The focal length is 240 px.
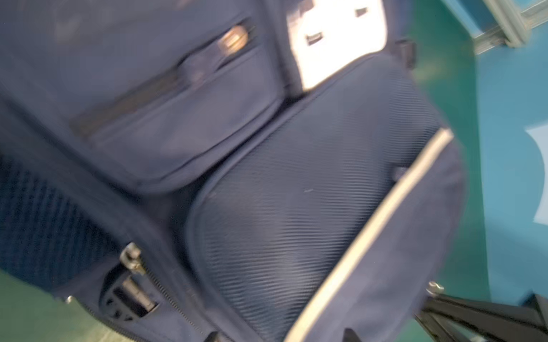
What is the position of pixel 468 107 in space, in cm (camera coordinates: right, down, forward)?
(44.4, -13.5, 53.9)

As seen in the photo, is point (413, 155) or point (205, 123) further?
point (413, 155)

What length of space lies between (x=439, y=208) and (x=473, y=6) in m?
0.574

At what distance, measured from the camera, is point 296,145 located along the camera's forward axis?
0.144 m

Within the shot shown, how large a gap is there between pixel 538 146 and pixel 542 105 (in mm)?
82

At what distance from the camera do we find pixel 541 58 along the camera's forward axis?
0.511m

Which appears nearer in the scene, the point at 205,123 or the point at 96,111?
the point at 96,111

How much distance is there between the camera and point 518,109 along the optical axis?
52.1cm

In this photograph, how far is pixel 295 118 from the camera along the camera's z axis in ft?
0.484

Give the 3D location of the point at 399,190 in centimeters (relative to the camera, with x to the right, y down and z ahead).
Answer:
(9.0, 1.4, 16.9)

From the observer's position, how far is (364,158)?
16.7 centimetres

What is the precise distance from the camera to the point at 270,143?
13.8cm

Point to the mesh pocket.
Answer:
(17,225)

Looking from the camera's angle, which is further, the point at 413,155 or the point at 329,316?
the point at 413,155

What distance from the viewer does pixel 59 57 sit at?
0.335 feet

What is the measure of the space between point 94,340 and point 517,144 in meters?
0.766

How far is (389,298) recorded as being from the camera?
6.05 inches

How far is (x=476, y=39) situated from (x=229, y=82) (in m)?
0.743
